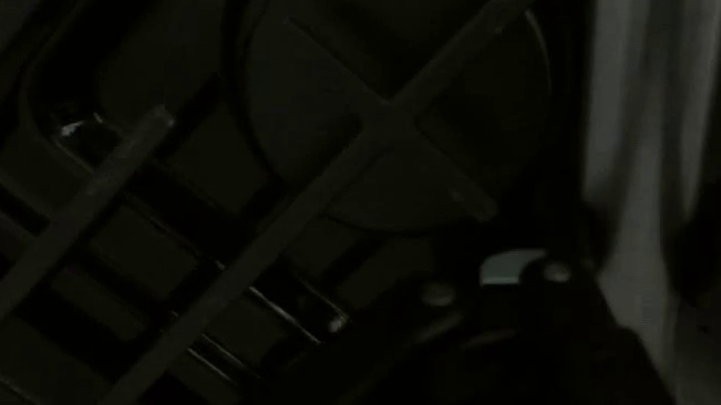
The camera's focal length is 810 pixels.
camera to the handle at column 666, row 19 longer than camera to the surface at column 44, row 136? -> nope
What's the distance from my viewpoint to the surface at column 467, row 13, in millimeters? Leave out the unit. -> 267
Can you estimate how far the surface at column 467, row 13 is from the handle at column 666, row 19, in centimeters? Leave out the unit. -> 13.8
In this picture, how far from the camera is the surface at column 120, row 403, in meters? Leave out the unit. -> 0.308
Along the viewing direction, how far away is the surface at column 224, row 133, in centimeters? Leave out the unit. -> 30.9
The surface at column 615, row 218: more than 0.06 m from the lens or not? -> yep
